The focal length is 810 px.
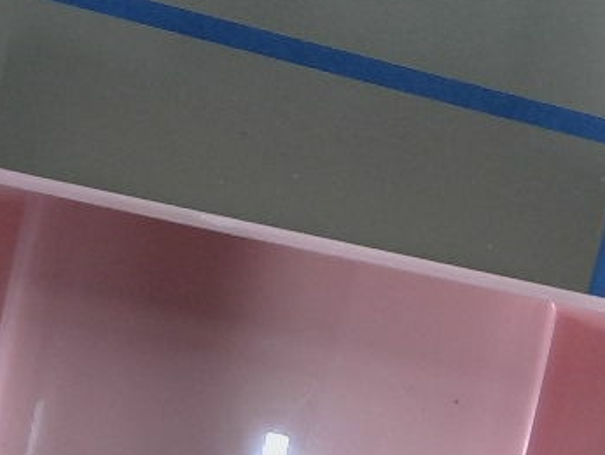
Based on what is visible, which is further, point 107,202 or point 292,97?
point 292,97

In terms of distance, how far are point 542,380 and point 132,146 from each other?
0.641ft

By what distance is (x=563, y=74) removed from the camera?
1.079 ft

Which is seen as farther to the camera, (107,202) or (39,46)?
(39,46)

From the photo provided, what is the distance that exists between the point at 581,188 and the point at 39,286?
0.226 m

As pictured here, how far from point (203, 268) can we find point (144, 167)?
48 mm

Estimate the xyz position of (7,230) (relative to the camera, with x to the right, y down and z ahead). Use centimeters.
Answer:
(-11.4, 0.1, 32.0)

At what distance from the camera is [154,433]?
33.9 centimetres

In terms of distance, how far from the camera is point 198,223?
0.772 ft

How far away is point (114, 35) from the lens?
328mm

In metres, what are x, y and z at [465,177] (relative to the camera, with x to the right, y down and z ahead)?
(0.068, -0.021, 0.333)

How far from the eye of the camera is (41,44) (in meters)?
0.328

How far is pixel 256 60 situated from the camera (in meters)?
0.329

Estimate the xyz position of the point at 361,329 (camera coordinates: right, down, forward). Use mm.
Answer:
(24, 42, 335)

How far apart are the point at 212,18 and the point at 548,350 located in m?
0.195

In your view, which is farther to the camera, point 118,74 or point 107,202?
point 118,74

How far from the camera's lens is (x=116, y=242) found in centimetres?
33.2

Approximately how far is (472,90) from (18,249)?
0.196m

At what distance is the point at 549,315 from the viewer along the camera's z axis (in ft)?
1.100

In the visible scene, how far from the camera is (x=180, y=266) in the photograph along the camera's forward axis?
33.3cm

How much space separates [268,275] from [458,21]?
5.14 inches
